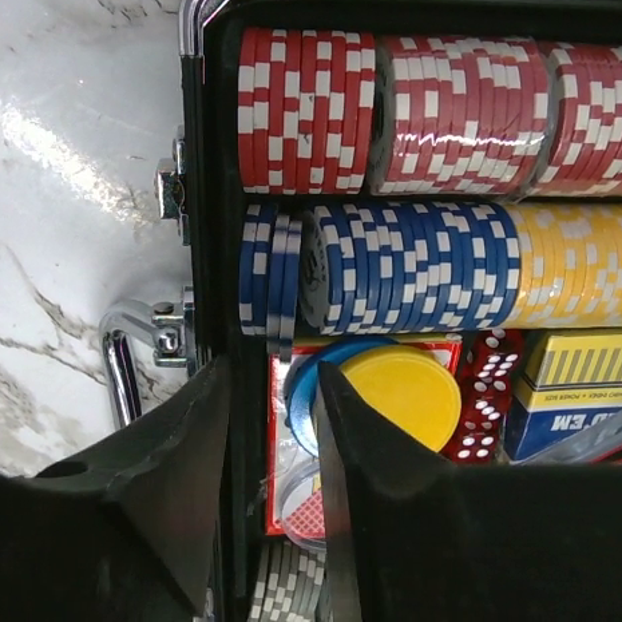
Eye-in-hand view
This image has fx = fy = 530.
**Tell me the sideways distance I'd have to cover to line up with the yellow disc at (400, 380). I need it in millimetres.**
39 millimetres right

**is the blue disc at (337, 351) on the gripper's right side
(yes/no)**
yes

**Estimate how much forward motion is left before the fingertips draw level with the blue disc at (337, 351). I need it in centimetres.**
1.4 centimetres

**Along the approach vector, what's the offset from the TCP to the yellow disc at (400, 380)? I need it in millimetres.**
7 millimetres

